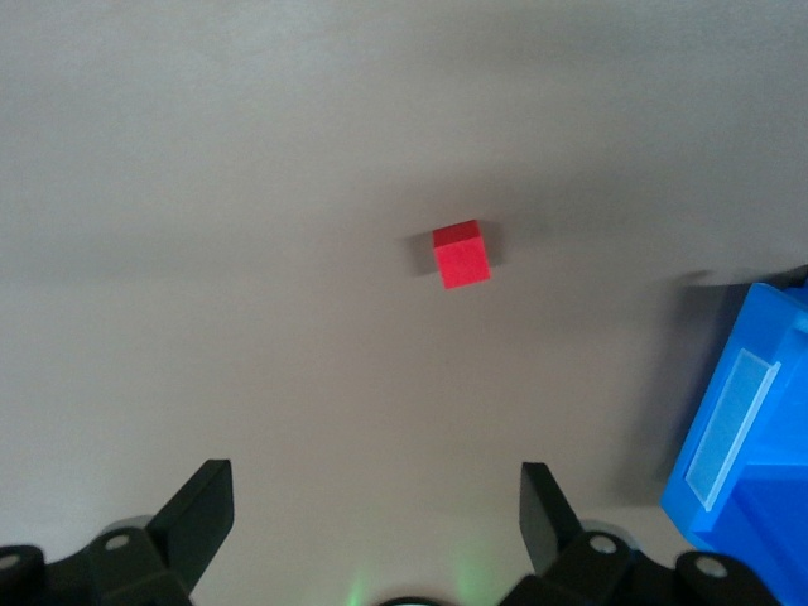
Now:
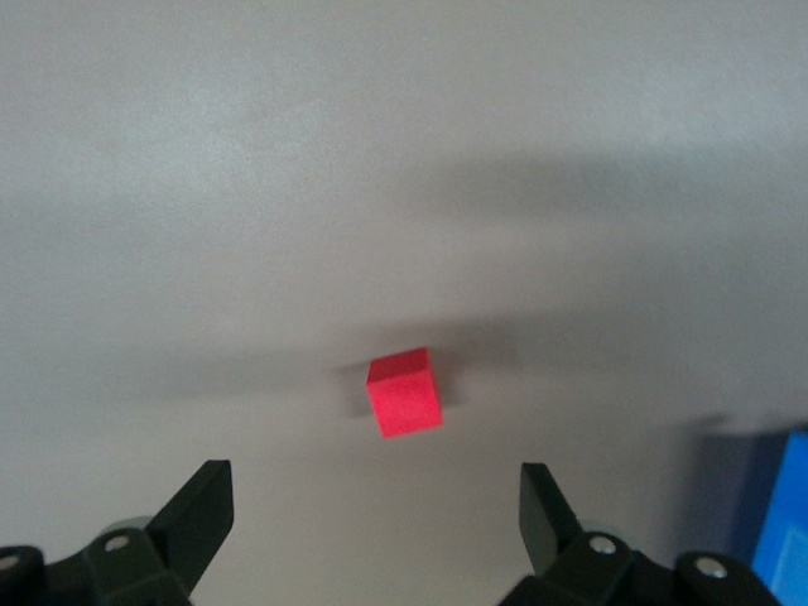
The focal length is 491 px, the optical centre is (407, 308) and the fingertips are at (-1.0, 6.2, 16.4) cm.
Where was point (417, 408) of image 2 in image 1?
[470, 265]
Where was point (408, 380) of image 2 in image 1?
[463, 244]
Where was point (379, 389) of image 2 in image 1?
[445, 251]
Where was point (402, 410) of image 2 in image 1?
[459, 267]
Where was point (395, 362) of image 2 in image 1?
[453, 232]
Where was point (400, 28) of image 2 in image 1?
out of view
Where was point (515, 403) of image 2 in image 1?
[546, 262]
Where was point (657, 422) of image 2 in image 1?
[653, 276]
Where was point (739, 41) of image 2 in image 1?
out of view
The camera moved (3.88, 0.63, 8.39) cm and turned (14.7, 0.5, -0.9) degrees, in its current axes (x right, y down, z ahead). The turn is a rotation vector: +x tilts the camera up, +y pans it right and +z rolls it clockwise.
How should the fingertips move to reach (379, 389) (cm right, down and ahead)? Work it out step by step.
Same point in image 1: (445, 251)
Lens distortion: small
Without the rotation = (445, 251) rotated by (-14.7, -0.5, 0.9) degrees = (441, 378)
Parallax in x = 441 - 379 = 62 px
Pixels from centre = 441 - 407 = 34 px
Depth = (focal length · move right - pixels from centre · move ahead) / parallax = (491 · 3.88 - 34 · 8.39) / 62 = (1905.08 - 285.26) / 62 = 1619.82 / 62 = 26.1 cm
Right of the camera = (x - centre x) · depth / focal length = (379 - 407) · 26.1 / 491 = -1.5 cm
Down from the camera = (y - centre y) · depth / focal length = (389 - 308) · 26.1 / 491 = 4.3 cm
Offset = (right, down, depth) - fingertips = (-1.5, 4.3, 26.1) - (-1.0, 6.2, 16.4) = (-0.5, -1.9, 9.7) cm
Would the fingertips close on that exact spot? no
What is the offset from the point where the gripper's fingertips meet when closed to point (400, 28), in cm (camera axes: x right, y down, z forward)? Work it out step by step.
Same point in image 1: out of view, so can't triangulate
Estimated depth ≈ 23.8 cm
Right of the camera = (x - centre x) · depth / focal length = (400 - 407) · 23.8 / 491 = -0.3 cm
Down from the camera = (y - centre y) · depth / focal length = (28 - 308) · 23.8 / 491 = -13.6 cm
Offset = (right, down, depth) - fingertips = (-0.3, -13.6, 23.8) - (-1.0, 6.2, 16.4) = (0.7, -19.8, 7.4) cm
Would the fingertips close on that exact spot? no
